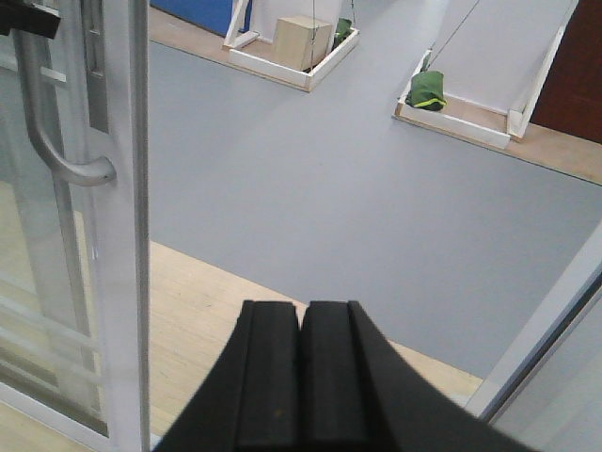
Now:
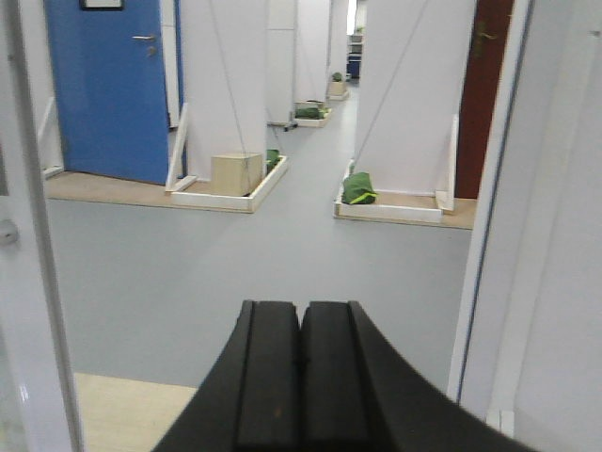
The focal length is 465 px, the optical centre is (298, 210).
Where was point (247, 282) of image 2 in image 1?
[289, 172]
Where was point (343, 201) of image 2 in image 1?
[407, 102]
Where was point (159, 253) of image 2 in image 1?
[207, 118]
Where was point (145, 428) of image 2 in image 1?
[169, 299]
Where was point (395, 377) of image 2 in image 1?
on the gripper
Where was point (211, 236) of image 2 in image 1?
[261, 111]
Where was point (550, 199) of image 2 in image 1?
out of view
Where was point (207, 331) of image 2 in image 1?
[241, 216]
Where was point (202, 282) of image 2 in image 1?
[244, 162]
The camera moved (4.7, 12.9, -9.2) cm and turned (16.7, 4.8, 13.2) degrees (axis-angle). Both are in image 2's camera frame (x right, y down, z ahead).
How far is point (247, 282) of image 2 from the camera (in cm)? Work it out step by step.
In image 1: (289, 172)
Lens distortion: small
Corrected for the turn = (289, 172) rotated by (-16.7, -4.8, -13.2) degrees = (257, 316)
Shift in y = 316 - 282 = 34 px
Pixels from centre = 316 - 210 = 106 px
Depth = (focal length × move down - pixels from centre × move ahead) / shift = (465 × 12.9 - 106 × (-9.2)) / 34 = (5998.5 - (-975.2)) / 34 = 6973.7 / 34 = 205.1 cm
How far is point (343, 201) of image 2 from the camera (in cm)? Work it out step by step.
In image 1: (407, 102)
Lens distortion: small
Corrected for the turn = (407, 102) rotated by (-16.7, -4.8, -13.2) degrees = (353, 222)
Shift in y = 222 - 201 = 21 px
Pixels from centre = 222 - 210 = 12 px
Depth = (focal length × move down - pixels from centre × move ahead) / shift = (465 × 12.9 - 12 × (-9.2)) / 21 = (5998.5 - (-110.4)) / 21 = 6108.9 / 21 = 290.9 cm
